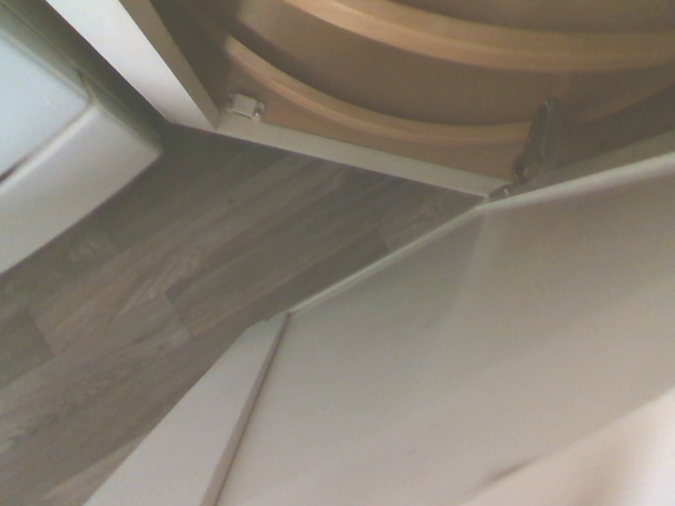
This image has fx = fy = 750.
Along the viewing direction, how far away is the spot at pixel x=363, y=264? about 88.6 centimeters
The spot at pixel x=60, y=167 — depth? about 62.1 centimeters
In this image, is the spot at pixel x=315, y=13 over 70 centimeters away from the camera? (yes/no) no
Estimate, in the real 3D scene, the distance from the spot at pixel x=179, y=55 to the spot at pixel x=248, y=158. about 32.8 centimeters
